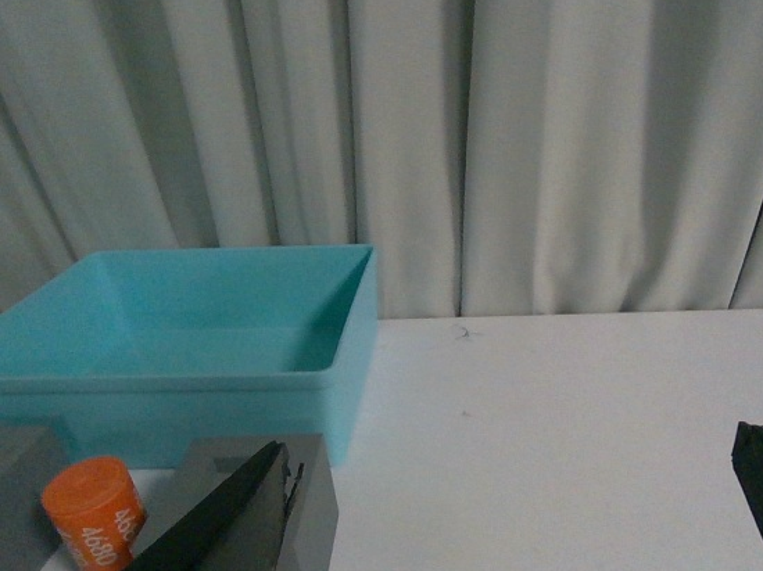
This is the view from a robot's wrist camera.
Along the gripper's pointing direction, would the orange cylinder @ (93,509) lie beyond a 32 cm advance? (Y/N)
N
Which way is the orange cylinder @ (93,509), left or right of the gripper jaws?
Left for the orange cylinder @ (93,509).
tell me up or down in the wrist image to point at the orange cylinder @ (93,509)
The answer is down.
